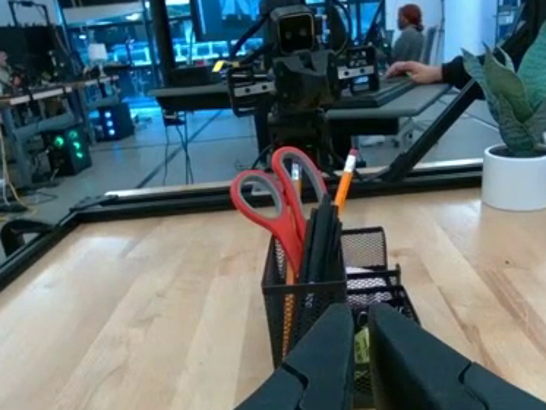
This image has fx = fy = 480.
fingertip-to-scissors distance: 25 cm.
